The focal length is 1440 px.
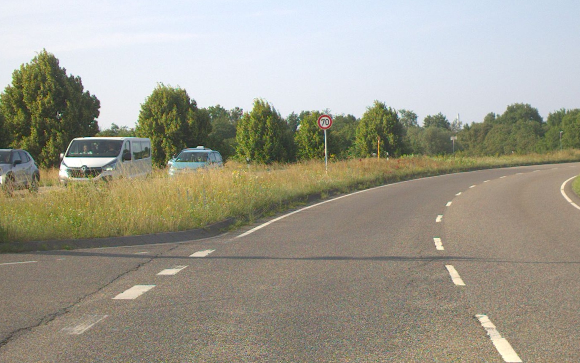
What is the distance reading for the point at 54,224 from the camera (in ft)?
73.5

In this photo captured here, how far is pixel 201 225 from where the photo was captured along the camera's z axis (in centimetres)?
2557

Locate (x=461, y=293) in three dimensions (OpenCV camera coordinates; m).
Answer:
(1.87, 1.21, 15.68)

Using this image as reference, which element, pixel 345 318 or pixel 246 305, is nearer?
pixel 345 318

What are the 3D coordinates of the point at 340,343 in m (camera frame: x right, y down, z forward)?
(0.40, 1.29, 11.61)

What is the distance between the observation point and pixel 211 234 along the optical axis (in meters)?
25.3

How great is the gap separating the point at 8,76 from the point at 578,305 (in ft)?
216

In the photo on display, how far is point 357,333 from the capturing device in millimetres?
12391

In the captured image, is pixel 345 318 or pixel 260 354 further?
pixel 345 318

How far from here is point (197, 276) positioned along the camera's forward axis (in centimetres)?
1768

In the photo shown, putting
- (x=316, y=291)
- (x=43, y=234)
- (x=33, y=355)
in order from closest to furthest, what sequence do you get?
1. (x=33, y=355)
2. (x=316, y=291)
3. (x=43, y=234)

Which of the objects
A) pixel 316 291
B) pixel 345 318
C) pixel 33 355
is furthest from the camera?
pixel 316 291

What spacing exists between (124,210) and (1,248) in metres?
3.54

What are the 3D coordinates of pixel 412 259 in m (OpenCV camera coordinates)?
(1.74, 1.10, 20.36)

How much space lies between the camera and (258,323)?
1292 cm

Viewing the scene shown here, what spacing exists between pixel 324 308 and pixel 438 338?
2.39m

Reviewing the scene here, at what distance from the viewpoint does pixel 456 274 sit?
17.9 meters

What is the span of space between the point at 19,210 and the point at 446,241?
280 inches

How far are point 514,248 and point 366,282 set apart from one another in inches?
257

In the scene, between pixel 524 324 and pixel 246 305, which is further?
pixel 246 305

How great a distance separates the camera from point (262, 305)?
14.3 m

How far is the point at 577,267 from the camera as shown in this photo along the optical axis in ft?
63.3

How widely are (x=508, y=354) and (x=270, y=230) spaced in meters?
16.7
